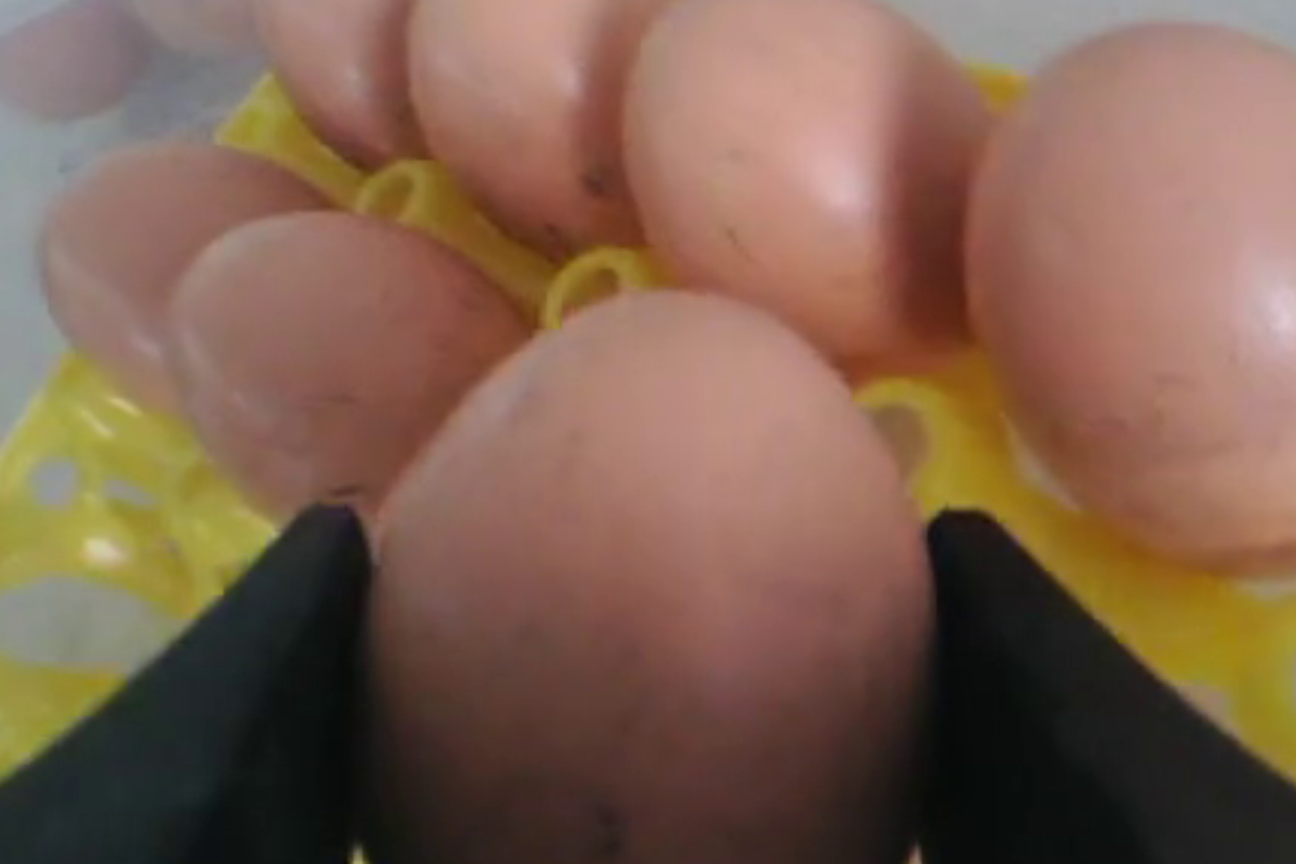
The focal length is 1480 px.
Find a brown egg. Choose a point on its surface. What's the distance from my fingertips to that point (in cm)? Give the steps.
Where the fingertips would meet: pixel (647, 617), depth ~ 12.0 cm
Brown egg: pixel (648, 626), depth ~ 8.9 cm
Ahead = object depth - fingertip depth = 8.9 - 12.0 = -3.1 cm
Right of the fingertips ~ 0.0 cm
Down from the fingertips ~ -0.8 cm
Distance = sqrt(ahead**2 + right**2 + down**2) = sqrt((-3.1)**2 + 0.0**2 + (-0.8)**2) = 3.2 cm
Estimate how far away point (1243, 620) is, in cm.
13.4
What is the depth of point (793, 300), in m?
0.15
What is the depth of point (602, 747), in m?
0.09
